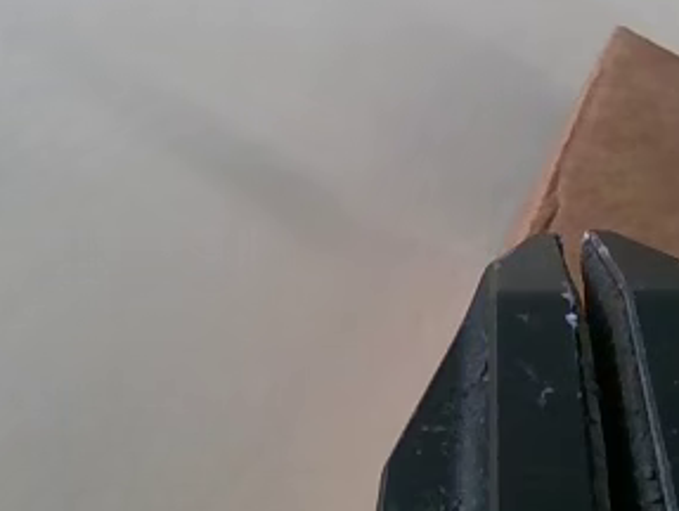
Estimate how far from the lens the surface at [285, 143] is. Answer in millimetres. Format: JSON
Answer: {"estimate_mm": 187}
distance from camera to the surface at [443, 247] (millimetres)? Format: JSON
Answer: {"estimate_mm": 178}
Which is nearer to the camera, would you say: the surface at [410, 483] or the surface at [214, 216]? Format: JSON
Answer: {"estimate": "surface at [410, 483]"}
